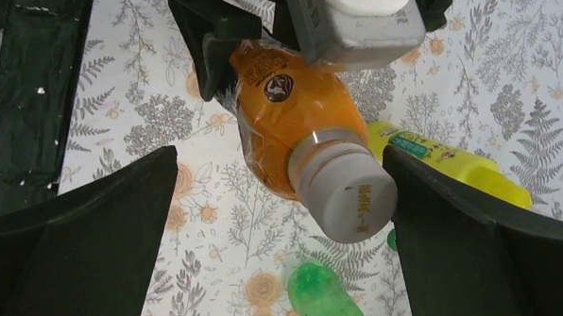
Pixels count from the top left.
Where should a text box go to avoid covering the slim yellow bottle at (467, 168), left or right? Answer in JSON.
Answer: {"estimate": "left"}
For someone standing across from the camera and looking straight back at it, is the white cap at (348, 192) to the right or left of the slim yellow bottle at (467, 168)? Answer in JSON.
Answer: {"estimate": "right"}
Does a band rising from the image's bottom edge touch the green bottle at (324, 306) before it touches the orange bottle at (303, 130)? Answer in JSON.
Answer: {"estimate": "yes"}
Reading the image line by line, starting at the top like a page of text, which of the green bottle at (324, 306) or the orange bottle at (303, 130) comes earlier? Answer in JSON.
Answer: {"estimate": "the orange bottle"}
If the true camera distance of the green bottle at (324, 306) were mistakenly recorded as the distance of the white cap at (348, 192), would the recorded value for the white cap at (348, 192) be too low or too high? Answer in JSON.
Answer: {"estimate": "too high"}
